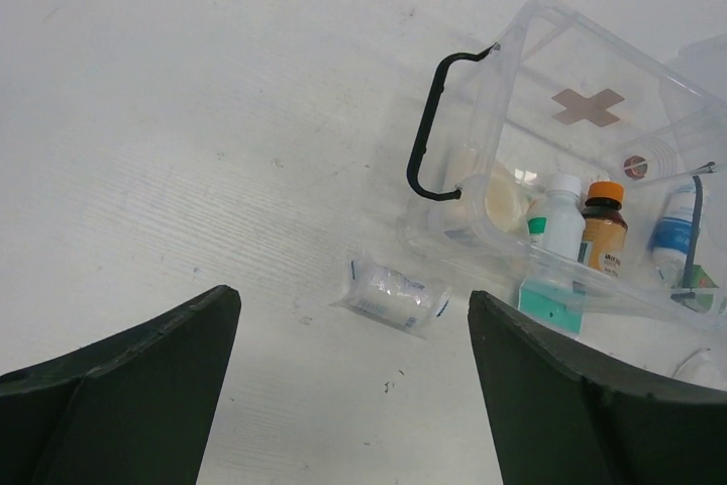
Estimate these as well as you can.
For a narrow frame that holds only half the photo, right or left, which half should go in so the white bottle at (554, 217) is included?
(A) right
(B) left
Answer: A
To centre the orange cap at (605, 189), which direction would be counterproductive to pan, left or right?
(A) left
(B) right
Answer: A
